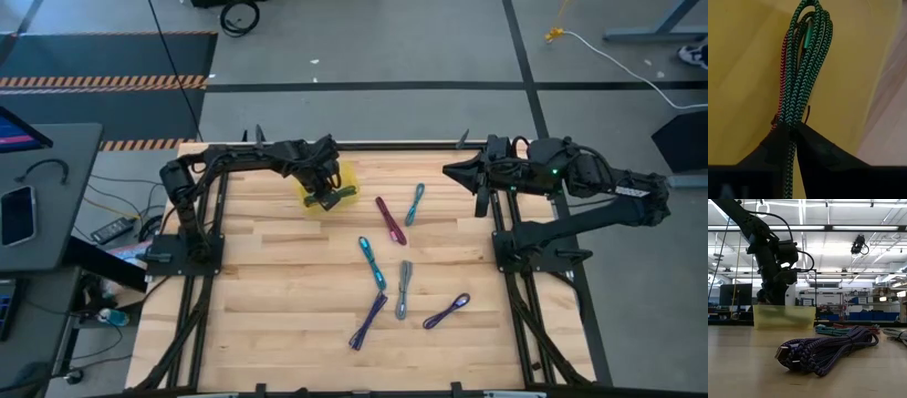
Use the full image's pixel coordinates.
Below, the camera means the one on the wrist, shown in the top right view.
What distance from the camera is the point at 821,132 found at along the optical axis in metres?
0.169

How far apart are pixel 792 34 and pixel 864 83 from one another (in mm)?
94

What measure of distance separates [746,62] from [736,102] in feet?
0.110

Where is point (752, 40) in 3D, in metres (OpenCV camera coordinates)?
(-0.045, -0.049, 0.143)

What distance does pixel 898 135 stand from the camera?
0.199 metres

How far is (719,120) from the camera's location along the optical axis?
0.448ft

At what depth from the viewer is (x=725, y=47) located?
0.136 m

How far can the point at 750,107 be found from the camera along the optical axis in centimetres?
14.5

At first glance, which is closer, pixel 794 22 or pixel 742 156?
pixel 794 22

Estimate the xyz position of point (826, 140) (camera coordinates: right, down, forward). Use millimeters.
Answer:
(8, 18, 83)

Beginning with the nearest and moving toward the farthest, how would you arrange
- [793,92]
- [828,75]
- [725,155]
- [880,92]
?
[793,92]
[725,155]
[828,75]
[880,92]

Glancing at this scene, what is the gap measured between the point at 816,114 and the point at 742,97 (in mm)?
67

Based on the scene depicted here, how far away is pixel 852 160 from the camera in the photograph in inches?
2.60

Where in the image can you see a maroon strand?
(782, 83)

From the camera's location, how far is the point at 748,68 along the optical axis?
0.143m

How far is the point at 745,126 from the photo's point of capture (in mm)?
145

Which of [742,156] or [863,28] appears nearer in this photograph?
[742,156]

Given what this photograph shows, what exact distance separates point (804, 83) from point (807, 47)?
24mm
